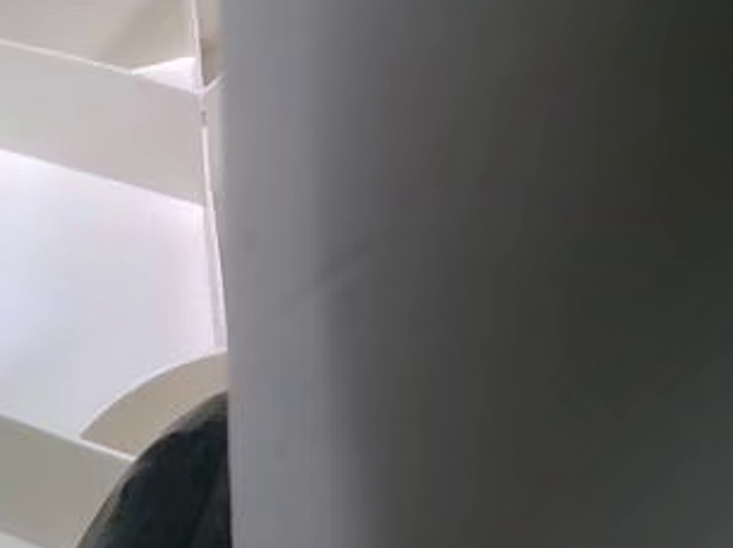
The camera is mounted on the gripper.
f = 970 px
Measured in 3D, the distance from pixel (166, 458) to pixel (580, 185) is 3.5cm.
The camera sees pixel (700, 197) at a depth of 5.2cm.
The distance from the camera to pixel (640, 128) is 5.1cm.
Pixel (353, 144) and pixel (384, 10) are 0.8cm apart.
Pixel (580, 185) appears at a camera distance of 5.3cm.
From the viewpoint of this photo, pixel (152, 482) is 6.7cm away.
